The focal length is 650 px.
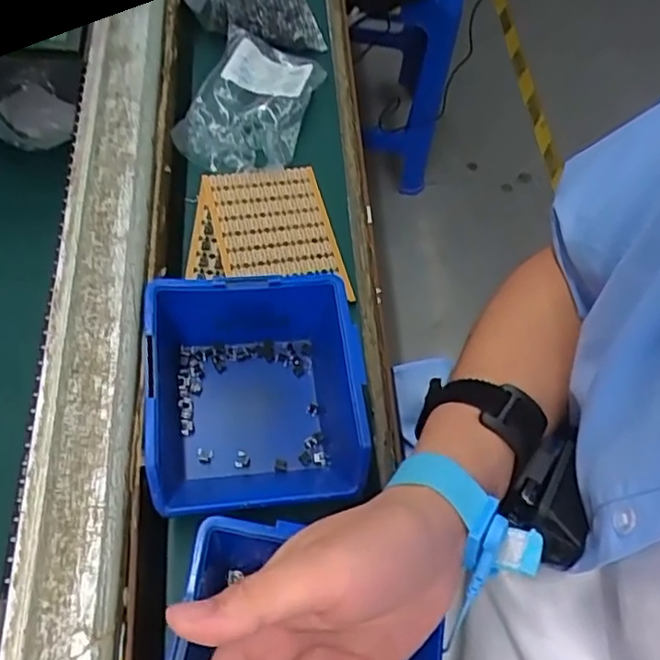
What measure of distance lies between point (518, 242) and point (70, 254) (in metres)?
1.333

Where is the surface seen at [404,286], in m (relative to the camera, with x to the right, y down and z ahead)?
(0.162, -0.095, 1.397)

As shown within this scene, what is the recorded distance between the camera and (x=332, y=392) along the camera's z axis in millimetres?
438

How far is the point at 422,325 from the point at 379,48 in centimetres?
60.3

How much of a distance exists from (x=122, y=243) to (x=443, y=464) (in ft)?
0.755

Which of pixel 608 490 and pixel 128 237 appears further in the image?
pixel 128 237

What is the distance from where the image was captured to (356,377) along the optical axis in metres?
0.367

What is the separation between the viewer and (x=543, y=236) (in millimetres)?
1565

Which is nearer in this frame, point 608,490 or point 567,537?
point 608,490

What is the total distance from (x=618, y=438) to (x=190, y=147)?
374 millimetres

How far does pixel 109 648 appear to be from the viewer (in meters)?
0.292

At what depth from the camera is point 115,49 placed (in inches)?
18.44

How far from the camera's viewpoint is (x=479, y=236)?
1.526 meters

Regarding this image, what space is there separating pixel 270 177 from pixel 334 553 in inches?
12.99

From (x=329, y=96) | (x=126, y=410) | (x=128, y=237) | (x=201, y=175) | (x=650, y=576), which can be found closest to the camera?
(x=650, y=576)

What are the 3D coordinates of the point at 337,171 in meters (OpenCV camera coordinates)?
(0.007, -0.132, 0.537)

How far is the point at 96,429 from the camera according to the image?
13.20 inches

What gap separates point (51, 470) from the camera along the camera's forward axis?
0.324 metres

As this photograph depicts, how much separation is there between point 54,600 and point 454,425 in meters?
0.206

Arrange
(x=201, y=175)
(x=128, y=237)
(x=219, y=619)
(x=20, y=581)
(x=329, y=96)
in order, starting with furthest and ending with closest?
(x=329, y=96), (x=201, y=175), (x=128, y=237), (x=20, y=581), (x=219, y=619)

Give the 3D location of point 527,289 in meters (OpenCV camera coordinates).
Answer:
(0.123, -0.025, 0.402)

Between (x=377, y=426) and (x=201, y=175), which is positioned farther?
(x=201, y=175)

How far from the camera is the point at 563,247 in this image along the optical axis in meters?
0.383
